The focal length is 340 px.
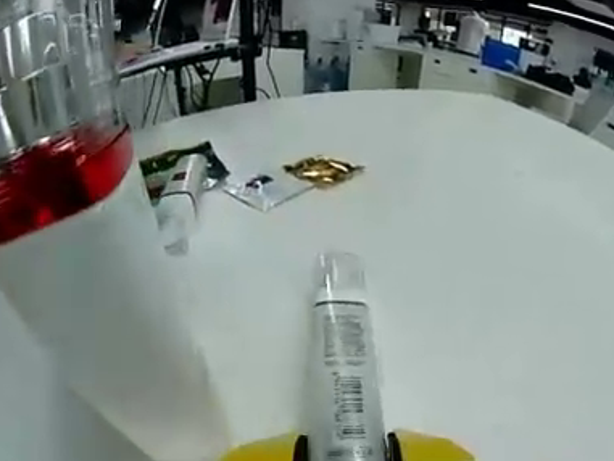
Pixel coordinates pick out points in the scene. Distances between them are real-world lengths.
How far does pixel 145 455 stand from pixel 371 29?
13.079ft

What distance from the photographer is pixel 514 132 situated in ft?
1.776

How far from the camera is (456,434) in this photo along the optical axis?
121mm

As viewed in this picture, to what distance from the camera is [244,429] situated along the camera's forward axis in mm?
131

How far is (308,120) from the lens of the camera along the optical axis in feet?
1.736

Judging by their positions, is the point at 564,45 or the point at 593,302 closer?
the point at 593,302

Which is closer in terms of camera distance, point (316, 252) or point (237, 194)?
point (316, 252)

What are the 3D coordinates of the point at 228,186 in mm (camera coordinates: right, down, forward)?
(-78, -45, 332)

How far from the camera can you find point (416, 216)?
0.275 metres

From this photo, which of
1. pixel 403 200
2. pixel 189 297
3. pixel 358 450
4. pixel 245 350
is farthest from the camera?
pixel 403 200

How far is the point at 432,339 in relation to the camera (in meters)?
0.169

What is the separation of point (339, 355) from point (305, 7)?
4550mm

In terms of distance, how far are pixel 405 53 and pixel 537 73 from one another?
5.659 ft

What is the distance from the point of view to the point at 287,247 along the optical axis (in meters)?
0.244

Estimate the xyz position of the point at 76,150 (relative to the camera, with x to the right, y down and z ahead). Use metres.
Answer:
(-0.043, -0.017, 0.052)

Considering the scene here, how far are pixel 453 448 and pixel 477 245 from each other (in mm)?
192

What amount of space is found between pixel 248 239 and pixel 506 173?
31.8 cm

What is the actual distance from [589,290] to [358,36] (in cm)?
402.4

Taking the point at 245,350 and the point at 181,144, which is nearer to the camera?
the point at 245,350

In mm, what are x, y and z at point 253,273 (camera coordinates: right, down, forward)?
(-35, 27, 221)

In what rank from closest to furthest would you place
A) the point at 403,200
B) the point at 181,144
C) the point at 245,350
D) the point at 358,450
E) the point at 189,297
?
the point at 358,450
the point at 245,350
the point at 189,297
the point at 403,200
the point at 181,144

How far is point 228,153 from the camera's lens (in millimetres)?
415

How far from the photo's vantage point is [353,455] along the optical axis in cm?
9.0
